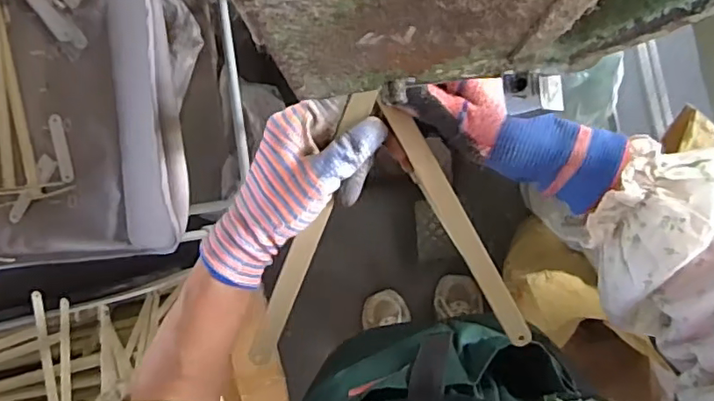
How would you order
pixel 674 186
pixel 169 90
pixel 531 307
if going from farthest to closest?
pixel 531 307, pixel 169 90, pixel 674 186

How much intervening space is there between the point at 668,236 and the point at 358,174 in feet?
0.631

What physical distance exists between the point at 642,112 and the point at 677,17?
1497mm

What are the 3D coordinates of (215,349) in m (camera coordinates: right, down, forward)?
(-0.099, 0.105, 0.398)

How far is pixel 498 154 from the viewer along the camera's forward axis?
1.169 feet

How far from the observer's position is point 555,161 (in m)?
0.351

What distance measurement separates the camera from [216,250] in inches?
15.16

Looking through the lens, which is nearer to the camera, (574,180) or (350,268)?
(574,180)

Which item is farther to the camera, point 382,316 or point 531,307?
point 382,316

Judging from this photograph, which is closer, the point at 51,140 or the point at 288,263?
the point at 288,263

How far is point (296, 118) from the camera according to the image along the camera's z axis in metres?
0.369

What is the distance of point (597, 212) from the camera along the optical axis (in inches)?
13.65

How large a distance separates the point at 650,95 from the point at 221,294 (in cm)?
144.4

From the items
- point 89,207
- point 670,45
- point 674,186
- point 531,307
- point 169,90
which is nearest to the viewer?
point 674,186

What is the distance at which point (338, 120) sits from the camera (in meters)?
0.381

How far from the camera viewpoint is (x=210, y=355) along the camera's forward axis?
396 millimetres

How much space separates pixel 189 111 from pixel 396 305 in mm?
979

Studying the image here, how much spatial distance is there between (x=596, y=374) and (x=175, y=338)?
104.7 centimetres

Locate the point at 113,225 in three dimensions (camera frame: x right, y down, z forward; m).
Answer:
(-0.314, 0.032, 0.733)

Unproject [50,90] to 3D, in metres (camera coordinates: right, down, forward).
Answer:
(-0.420, -0.151, 0.777)

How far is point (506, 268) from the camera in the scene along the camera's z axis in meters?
1.382

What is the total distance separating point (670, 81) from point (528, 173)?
1310 millimetres

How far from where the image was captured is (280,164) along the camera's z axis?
366 millimetres
